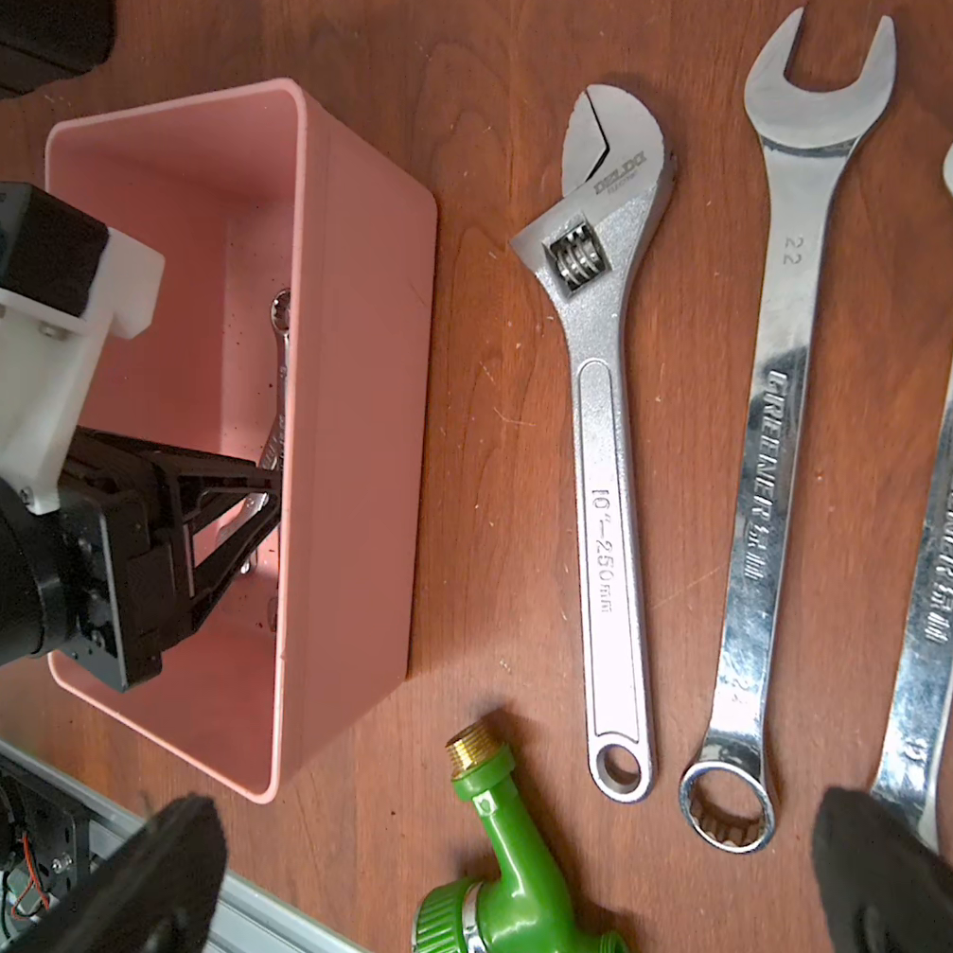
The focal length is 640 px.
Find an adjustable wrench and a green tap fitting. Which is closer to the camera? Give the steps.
Adjustable wrench: pixel (581, 247), depth ~ 22.8 cm
Green tap fitting: pixel (480, 925), depth ~ 25.4 cm
Depths: 22.8 < 25.4
Closer: adjustable wrench
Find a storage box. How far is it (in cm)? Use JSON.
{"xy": [234, 180], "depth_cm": 29.0}
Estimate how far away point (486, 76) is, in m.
0.256
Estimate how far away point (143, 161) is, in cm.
27.8
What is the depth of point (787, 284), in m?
0.200
